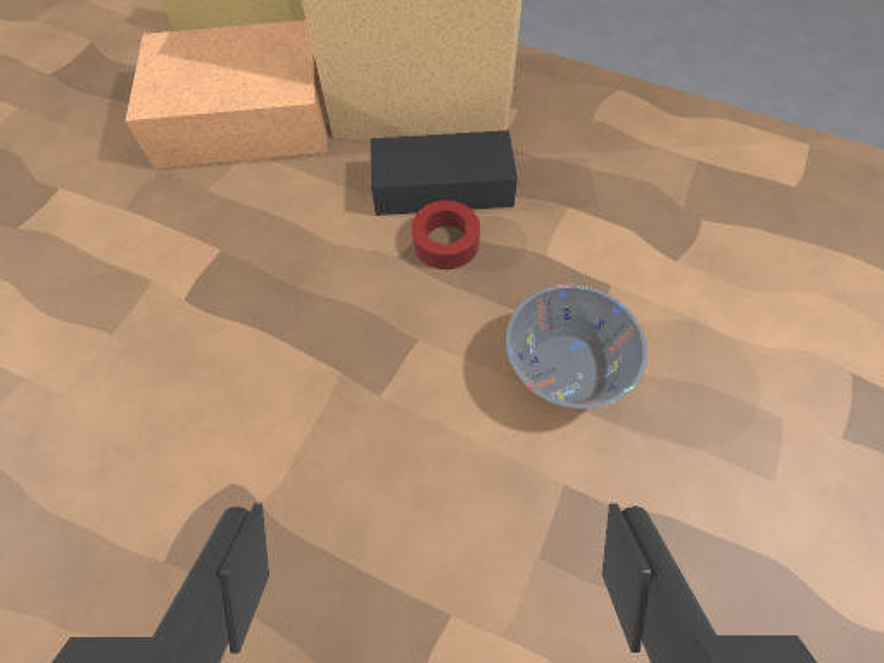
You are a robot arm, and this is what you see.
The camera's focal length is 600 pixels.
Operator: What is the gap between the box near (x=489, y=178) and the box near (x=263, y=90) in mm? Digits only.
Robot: 46
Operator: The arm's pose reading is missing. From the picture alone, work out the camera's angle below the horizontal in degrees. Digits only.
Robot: 61
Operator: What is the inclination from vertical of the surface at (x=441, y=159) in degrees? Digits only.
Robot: 90
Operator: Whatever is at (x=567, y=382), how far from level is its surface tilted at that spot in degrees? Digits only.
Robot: 0
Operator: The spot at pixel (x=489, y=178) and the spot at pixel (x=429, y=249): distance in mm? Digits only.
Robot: 73
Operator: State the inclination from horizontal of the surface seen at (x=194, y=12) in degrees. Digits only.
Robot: 90
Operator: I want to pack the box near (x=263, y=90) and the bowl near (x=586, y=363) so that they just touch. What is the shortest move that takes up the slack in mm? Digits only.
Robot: 234
